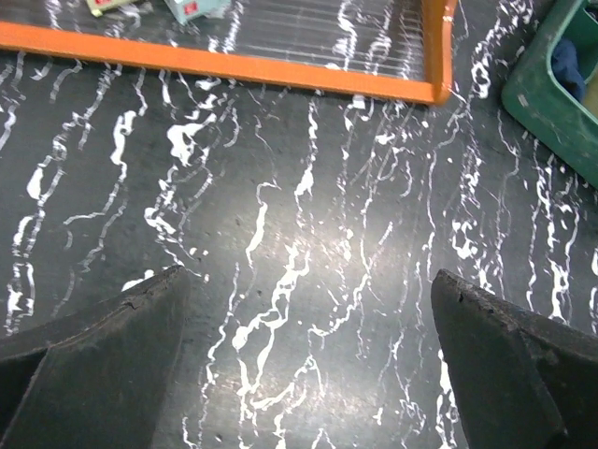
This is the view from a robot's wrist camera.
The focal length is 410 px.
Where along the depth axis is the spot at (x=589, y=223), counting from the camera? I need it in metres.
It's 0.476 metres away.

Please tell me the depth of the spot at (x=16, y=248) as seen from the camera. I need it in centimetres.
35.1 centimetres or so.

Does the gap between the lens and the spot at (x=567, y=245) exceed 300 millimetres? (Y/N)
Y

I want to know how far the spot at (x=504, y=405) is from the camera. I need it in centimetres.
Roughly 9.1 centimetres.

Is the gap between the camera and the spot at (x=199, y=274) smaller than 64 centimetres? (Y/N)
Y

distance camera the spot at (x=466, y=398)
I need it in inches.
I'd estimate 4.5 inches.

